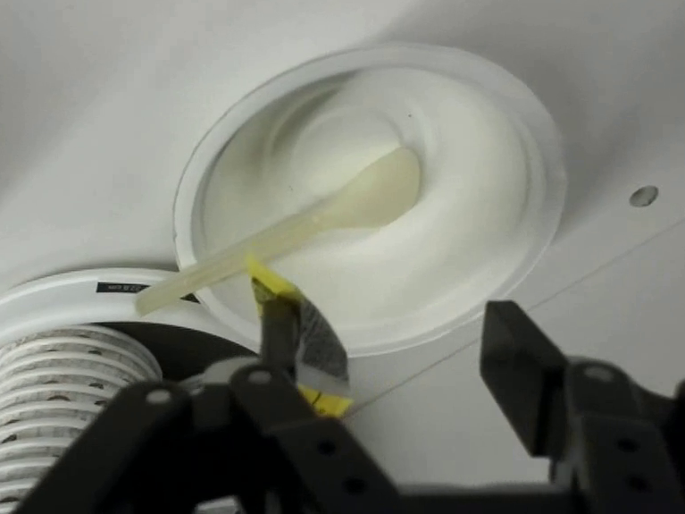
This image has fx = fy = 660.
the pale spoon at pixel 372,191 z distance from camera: 0.299 metres
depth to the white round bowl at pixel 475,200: 0.300 metres
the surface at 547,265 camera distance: 0.376 metres
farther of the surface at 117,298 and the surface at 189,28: the surface at 117,298
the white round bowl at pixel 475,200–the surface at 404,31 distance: 0.081 metres
